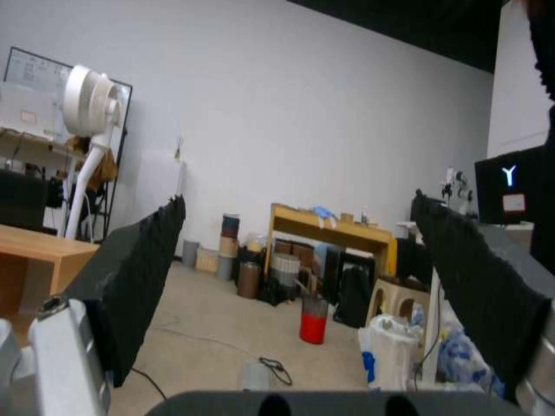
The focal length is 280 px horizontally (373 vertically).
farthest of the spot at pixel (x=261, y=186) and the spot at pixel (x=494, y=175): spot at pixel (x=261, y=186)
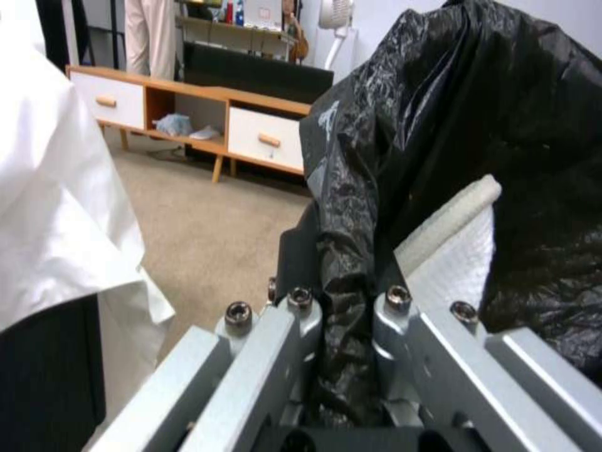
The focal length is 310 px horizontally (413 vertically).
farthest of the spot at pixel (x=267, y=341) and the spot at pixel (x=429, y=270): spot at pixel (x=429, y=270)
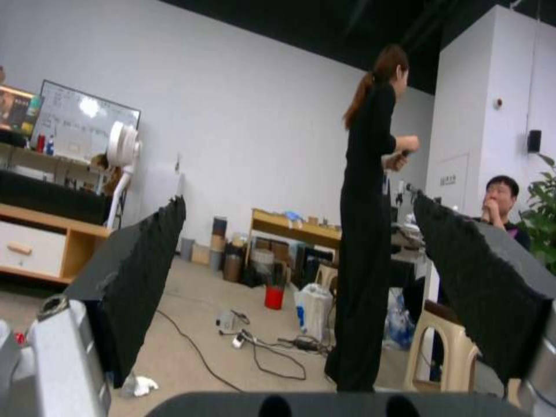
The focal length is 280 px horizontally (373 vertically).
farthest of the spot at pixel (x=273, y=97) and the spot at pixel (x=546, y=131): spot at pixel (x=273, y=97)
